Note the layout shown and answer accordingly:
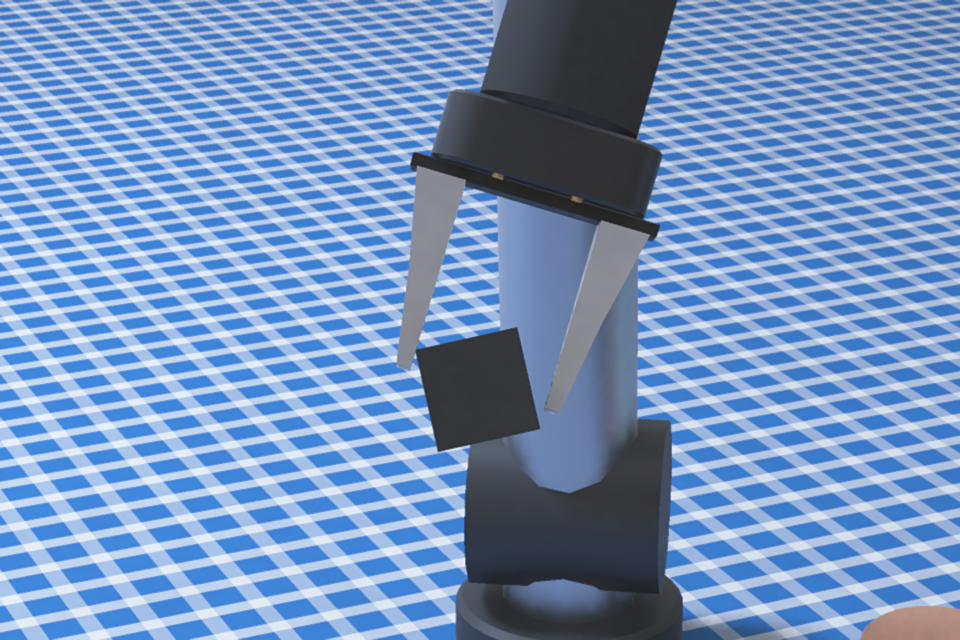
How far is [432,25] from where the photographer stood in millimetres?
2987

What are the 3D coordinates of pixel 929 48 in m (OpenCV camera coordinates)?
(0.461, -0.278, 2.898)

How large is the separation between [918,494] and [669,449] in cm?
29.4

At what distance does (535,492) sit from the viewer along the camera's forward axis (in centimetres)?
157.1

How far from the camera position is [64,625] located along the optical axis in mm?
1678

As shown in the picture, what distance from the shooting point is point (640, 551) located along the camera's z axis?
1.569 m

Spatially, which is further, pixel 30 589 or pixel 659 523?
pixel 30 589

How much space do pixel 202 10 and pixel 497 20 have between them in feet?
5.344

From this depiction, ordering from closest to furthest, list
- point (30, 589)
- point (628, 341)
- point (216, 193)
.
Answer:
point (628, 341) < point (30, 589) < point (216, 193)

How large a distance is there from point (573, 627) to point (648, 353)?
0.522 meters

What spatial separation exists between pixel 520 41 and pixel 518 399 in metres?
0.148

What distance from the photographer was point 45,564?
1.756m

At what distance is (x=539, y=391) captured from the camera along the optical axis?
60.71 inches

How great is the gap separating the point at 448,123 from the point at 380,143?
141.8 cm

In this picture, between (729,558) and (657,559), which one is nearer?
(657,559)

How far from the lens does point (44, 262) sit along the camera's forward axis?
7.494 ft

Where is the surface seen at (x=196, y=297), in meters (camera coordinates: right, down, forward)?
(-0.221, -0.018, 2.207)

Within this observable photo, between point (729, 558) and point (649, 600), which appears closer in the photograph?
point (649, 600)

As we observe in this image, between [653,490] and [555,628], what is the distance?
10.1 centimetres

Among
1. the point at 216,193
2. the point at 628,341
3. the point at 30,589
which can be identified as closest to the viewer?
the point at 628,341

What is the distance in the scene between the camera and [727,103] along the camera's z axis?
271.1 centimetres

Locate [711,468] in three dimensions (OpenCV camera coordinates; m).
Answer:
(0.155, 0.100, 1.894)

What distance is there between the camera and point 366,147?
8.459 feet
